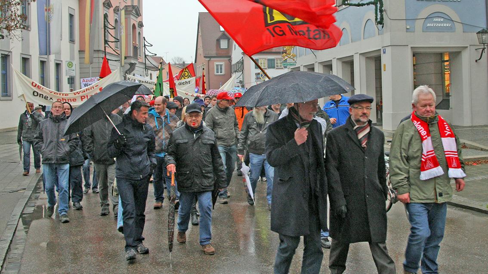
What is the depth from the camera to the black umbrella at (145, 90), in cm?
662.1
